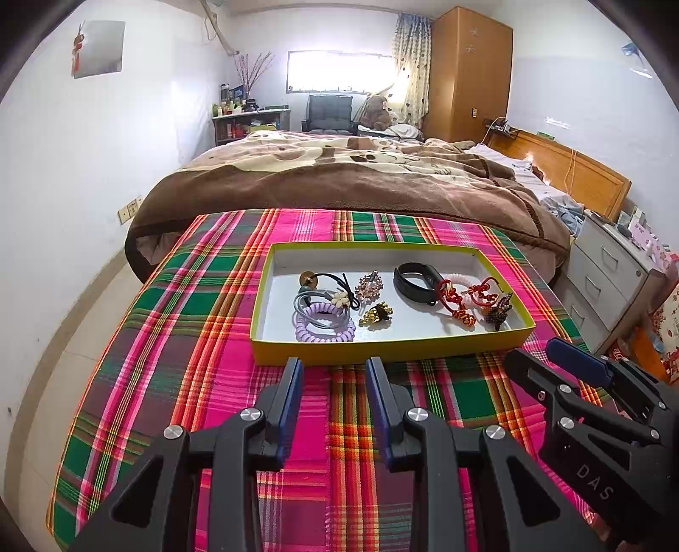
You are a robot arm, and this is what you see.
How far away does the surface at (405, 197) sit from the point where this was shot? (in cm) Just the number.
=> 73.9
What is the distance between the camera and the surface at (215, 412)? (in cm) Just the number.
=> 17.4
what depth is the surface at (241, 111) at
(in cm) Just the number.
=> 202.7
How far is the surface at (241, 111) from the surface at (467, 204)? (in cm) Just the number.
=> 245.0
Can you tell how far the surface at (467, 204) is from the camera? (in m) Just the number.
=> 0.768
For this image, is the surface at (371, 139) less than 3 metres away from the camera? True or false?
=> True.
